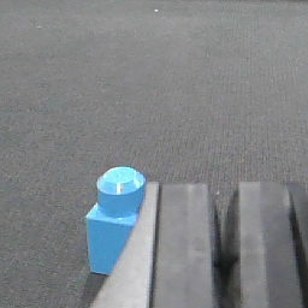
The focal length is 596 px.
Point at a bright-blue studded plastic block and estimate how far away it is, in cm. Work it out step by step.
Pixel: (114, 219)
Endpoints: (92, 272), (128, 167)
Apparent span = sqrt((128 - 92)^2 + (272 - 167)^2) = 111 px
Actual span: about 6.2 cm
Depth = focal length * actual span / apparent span = 596 * 6.2 / 111 = 33.3 cm
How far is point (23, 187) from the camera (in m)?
0.421
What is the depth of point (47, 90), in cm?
58.1
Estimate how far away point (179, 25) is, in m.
0.784
